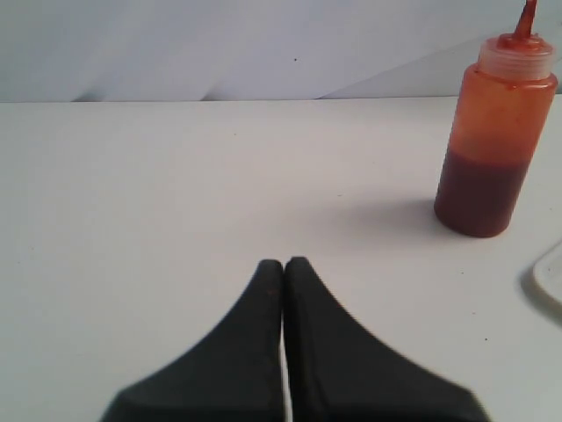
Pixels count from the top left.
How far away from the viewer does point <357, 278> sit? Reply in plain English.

Maybe 14.4 inches.

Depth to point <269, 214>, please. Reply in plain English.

17.4 inches from the camera.

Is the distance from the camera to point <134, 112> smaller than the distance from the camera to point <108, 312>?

No

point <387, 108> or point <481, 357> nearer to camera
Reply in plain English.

Point <481, 357>, it seems.

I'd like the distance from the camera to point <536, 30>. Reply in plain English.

It's about 25.6 inches away.

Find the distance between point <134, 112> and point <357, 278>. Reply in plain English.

Roughly 17.9 inches.

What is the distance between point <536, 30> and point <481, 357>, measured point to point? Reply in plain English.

I'd say 21.8 inches.

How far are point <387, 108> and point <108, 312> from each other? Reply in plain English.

They're about 19.3 inches apart.

